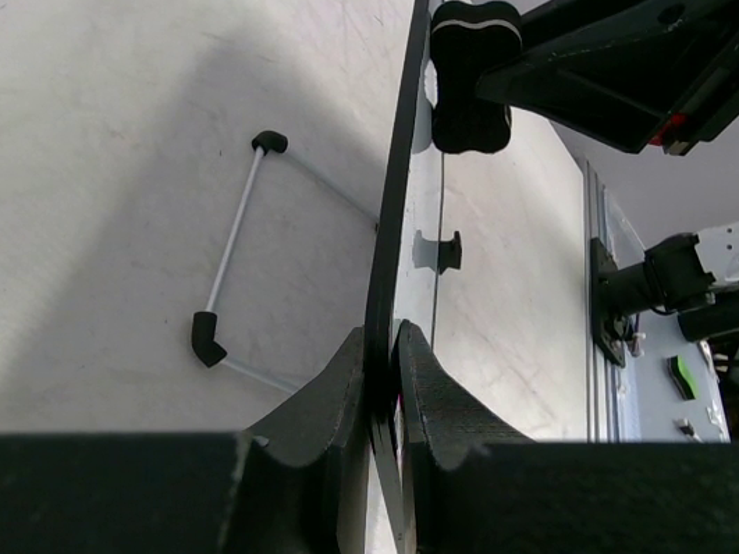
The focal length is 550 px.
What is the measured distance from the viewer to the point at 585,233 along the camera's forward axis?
0.76 metres

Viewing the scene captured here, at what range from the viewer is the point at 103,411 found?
0.716 feet

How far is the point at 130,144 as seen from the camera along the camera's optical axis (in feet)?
0.88

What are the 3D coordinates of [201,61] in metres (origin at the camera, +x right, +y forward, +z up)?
(-0.098, 0.321, 0.126)

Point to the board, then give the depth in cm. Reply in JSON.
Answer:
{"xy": [408, 155], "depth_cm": 15.4}

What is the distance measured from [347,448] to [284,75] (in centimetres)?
34.9

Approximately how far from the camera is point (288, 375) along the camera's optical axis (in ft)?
0.96

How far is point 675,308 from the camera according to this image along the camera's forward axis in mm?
644

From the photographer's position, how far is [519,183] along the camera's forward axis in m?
0.64

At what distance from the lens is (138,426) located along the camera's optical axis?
0.23 m

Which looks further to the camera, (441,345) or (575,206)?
(575,206)

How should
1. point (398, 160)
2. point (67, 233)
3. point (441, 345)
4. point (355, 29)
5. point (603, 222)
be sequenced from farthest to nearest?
point (603, 222) → point (355, 29) → point (441, 345) → point (67, 233) → point (398, 160)

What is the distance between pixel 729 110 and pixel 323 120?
25.5cm

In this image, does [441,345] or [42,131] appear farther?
[441,345]

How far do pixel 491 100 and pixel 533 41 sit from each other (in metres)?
0.03

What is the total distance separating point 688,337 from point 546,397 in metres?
0.62

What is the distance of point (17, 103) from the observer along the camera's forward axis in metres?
0.23

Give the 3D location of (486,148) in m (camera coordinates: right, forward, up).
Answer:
(0.059, 0.273, 0.065)
